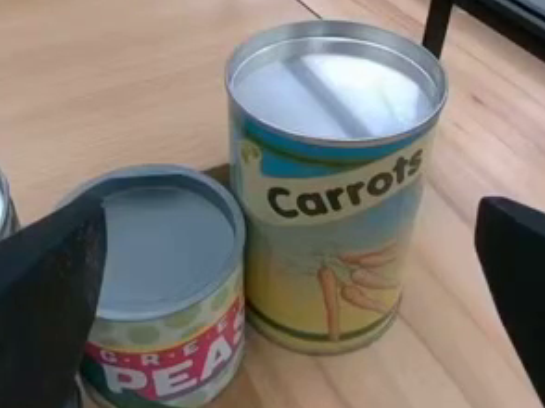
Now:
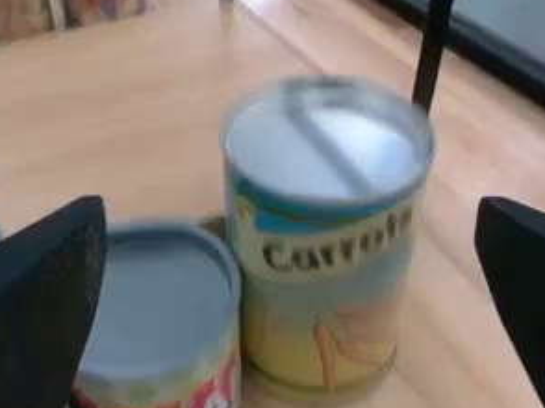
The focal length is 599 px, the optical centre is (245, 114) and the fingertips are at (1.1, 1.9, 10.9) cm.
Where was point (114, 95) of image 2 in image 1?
[115, 46]
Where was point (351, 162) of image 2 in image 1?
[360, 104]
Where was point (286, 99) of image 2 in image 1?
[293, 43]
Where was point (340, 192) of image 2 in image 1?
[348, 135]
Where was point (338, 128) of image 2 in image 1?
[347, 71]
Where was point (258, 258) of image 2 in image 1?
[263, 203]
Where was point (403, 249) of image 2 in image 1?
[411, 194]
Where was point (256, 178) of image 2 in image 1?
[262, 121]
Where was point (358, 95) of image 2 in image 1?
[368, 36]
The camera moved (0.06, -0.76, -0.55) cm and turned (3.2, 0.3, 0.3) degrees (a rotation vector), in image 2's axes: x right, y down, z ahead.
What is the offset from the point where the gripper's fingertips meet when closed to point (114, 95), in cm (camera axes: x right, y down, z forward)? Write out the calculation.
In image 1: (115, 46)
Lens distortion: small
Corrected for the turn = (115, 46) rotated by (-3.2, -0.3, -0.3) degrees = (112, 80)
Parallax in y = 80 - 95 = -15 px
Pixels from centre = 80 - 114 = -34 px
Depth = (focal length * move down - pixels from centre * move ahead) / parallax = (599 * (-0.76) - (-34) * (-0.55)) / (-15) = (-455.24 - 18.7) / (-15) = -473.94 / (-15) = 31.6 cm
Right of the camera = (x - centre x) * depth / focal length = (114 - 245) * 31.6 / 599 = -6.9 cm
Down from the camera = (y - centre y) * depth / focal length = (95 - 114) * 31.6 / 599 = -1.0 cm
From the fingertips = (right, down, depth) - fingertips = (-6.9, -1.0, 31.6) - (1.1, 1.9, 10.9) = (-8.0, -2.9, 20.7) cm
Is that point where the fingertips would close? no
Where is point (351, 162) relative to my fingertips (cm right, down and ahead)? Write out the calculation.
In image 1: (360, 104)
Lens distortion: small
Corrected for the turn = (360, 104) rotated by (-3.2, -0.3, -0.3) degrees = (357, 137)
Parallax in y = 137 - 162 = -25 px
Pixels from centre = 137 - 114 = 23 px
Depth = (focal length * move down - pixels from centre * move ahead) / parallax = (599 * (-0.76) - 23 * (-0.55)) / (-25) = (-455.24 - (-12.65)) / (-25) = -442.59 / (-25) = 17.7 cm
Right of the camera = (x - centre x) * depth / focal length = (351 - 245) * 17.7 / 599 = 3.1 cm
Down from the camera = (y - centre y) * depth / focal length = (162 - 114) * 17.7 / 599 = 1.4 cm
From the fingertips = (right, down, depth) - fingertips = (3.1, 1.4, 17.7) - (1.1, 1.9, 10.9) = (2.0, -0.5, 6.8) cm
Is that point where the fingertips would close? no
